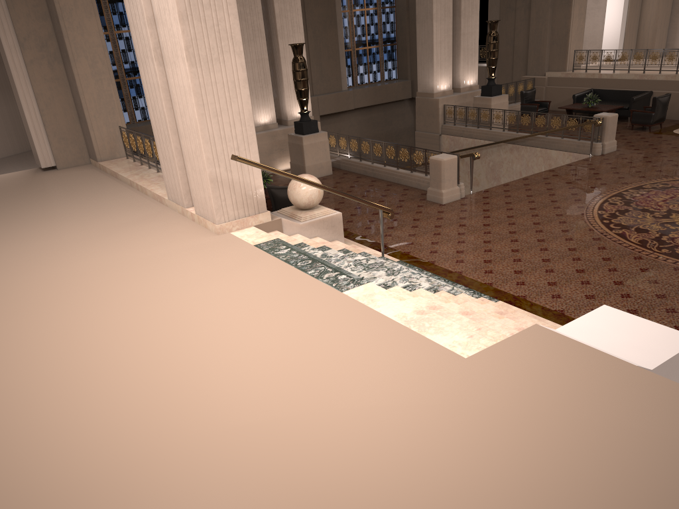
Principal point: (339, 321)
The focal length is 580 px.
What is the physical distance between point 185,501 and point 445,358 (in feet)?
6.73

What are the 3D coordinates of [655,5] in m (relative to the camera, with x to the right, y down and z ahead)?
(10.75, -10.75, 19.87)

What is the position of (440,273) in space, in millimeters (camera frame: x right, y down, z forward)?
(1380, -657, 7972)

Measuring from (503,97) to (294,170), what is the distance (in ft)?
21.2

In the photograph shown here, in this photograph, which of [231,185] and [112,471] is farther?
[231,185]

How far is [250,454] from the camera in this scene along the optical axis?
11.4 feet

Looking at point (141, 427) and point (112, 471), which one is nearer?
point (112, 471)

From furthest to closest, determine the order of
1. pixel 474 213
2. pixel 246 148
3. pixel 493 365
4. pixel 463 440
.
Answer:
pixel 474 213
pixel 246 148
pixel 493 365
pixel 463 440

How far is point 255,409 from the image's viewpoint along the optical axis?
3.86 metres

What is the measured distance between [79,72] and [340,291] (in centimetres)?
839

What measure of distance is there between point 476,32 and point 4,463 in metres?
16.9

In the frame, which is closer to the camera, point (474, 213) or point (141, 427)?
point (141, 427)

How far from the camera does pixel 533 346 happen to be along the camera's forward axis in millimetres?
4264

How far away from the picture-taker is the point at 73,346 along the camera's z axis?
488cm

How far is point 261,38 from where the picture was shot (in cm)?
1317

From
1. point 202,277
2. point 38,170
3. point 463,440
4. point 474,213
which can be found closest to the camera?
point 463,440

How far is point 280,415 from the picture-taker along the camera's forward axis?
3.78 meters

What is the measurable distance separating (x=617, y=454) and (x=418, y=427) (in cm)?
110

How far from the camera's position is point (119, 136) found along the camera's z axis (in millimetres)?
11520

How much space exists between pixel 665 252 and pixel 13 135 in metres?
17.6

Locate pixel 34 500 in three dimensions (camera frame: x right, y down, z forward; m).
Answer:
(-1.71, 1.00, 3.27)

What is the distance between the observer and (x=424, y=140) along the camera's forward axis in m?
17.2

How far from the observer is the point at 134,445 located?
363cm
